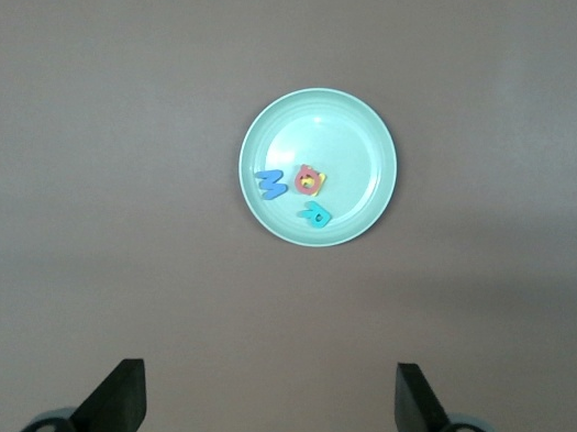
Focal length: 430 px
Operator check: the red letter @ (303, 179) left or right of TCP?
right
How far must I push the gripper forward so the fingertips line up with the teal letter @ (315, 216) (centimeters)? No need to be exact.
40 centimeters
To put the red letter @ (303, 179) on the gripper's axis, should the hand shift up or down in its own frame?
up
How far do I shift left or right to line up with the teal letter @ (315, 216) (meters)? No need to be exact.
0.03 meters right
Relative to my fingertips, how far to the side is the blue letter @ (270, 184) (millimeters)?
26 millimeters left
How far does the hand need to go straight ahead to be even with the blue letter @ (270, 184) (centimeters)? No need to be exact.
40 centimeters
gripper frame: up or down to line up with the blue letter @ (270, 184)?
up
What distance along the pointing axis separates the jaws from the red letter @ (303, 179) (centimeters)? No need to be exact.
40 centimeters
